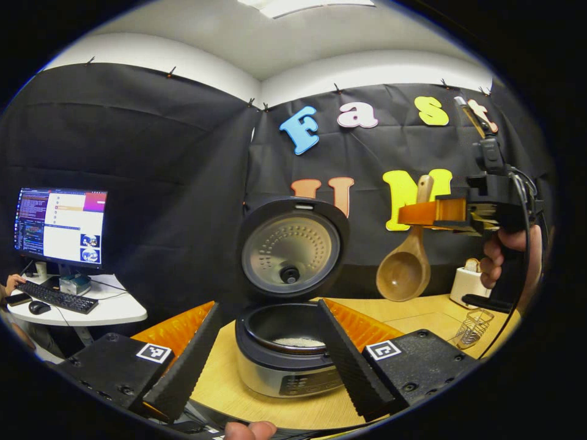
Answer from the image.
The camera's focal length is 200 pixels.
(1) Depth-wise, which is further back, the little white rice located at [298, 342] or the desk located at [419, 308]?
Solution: desk
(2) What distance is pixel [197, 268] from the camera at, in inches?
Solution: 32.8
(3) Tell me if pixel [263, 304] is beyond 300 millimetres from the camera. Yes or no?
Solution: Yes
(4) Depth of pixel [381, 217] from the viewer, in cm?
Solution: 75.6
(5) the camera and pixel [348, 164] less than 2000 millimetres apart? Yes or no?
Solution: Yes
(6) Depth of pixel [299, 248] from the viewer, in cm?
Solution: 35.6
